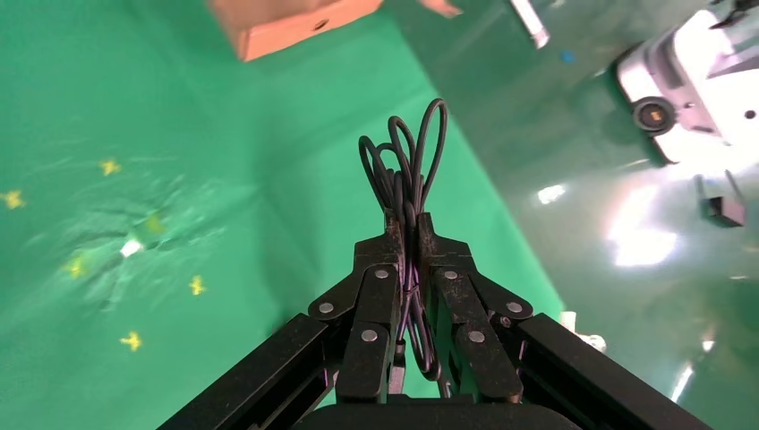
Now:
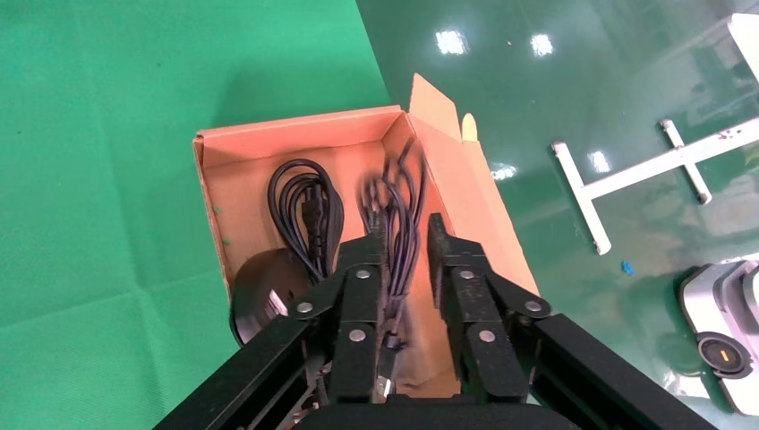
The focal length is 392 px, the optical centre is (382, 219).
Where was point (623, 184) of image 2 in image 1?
out of view
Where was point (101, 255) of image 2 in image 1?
out of view
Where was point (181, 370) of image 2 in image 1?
[158, 24]
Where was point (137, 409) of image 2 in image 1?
[136, 46]
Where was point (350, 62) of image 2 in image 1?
out of view
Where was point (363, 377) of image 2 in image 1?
on the gripper
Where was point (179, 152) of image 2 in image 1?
out of view
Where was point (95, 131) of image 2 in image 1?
out of view
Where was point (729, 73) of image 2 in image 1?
out of view
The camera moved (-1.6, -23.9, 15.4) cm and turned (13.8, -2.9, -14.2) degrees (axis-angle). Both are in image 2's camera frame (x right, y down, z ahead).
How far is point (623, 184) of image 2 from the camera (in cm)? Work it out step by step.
Match in image 1: out of view, so can't triangulate
Depth ≈ 133.8 cm
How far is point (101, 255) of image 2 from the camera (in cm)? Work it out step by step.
Match in image 1: out of view, so can't triangulate
Depth ≈ 26.3 cm
